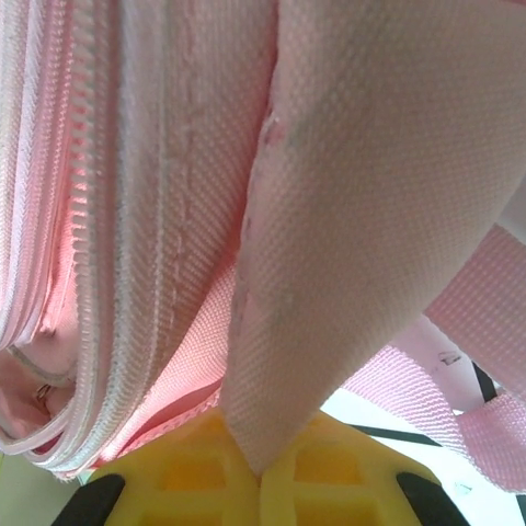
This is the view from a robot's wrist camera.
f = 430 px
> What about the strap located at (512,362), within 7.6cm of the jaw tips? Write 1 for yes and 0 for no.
1
